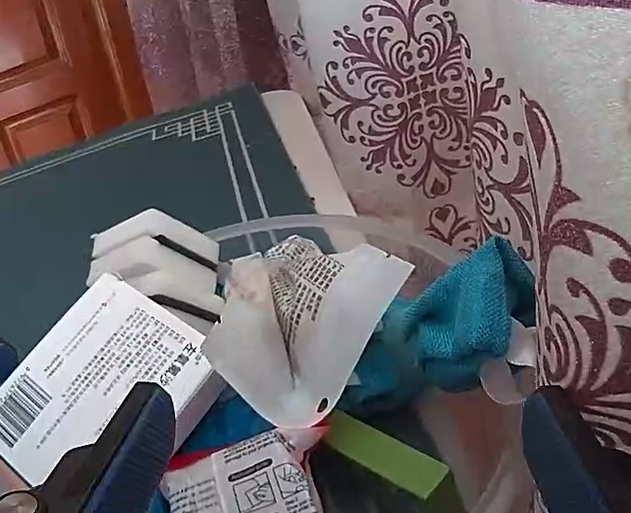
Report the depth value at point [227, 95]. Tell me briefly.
The camera is separated from point [227, 95] by 59.9 cm.
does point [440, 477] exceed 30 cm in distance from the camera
no
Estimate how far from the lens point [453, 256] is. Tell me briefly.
Point [453, 256] is at a depth of 26.6 cm.
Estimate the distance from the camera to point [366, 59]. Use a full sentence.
The distance between the camera and point [366, 59] comes out to 32.9 cm.
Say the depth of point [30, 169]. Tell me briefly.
Point [30, 169] appears at a camera distance of 56.4 cm.
